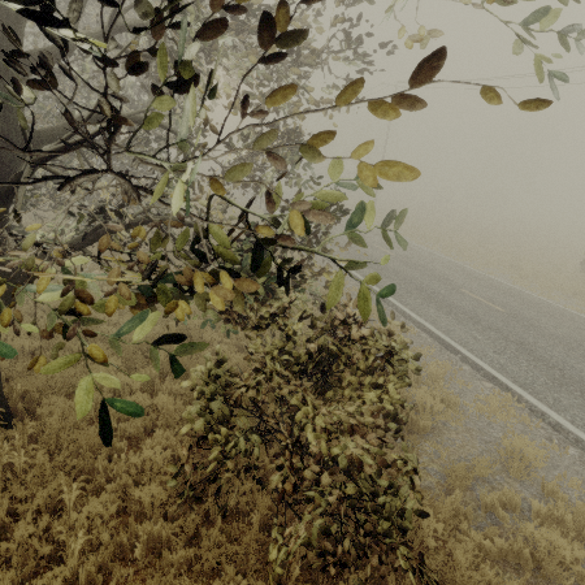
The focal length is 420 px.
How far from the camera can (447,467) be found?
7.48m

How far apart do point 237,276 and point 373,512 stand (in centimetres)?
329

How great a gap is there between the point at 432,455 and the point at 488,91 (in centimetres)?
727

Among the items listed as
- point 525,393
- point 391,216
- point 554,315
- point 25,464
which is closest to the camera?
point 391,216

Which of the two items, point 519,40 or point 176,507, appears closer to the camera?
point 519,40

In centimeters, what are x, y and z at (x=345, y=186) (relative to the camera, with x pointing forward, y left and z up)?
(202, -25, 53)

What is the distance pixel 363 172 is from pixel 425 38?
1.79 m

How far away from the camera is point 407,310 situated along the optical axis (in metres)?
14.2

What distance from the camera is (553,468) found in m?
7.86

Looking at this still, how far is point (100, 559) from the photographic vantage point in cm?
489

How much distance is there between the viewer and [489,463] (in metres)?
7.17

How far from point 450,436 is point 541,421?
2223 millimetres

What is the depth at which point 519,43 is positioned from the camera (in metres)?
2.62

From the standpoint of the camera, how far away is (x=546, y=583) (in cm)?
577

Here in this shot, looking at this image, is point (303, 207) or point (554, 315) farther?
point (554, 315)

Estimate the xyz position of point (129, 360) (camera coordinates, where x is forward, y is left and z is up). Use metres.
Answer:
(8.76, 3.46, -1.39)

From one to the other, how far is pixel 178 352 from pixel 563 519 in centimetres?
667

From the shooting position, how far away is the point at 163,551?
506 centimetres

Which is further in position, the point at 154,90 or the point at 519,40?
the point at 519,40

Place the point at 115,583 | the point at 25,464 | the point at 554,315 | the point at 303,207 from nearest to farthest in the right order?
the point at 303,207 → the point at 115,583 → the point at 25,464 → the point at 554,315

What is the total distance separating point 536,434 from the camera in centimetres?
876

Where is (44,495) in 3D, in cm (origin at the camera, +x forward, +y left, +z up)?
(522, 306, -246)

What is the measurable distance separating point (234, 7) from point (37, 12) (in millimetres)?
875
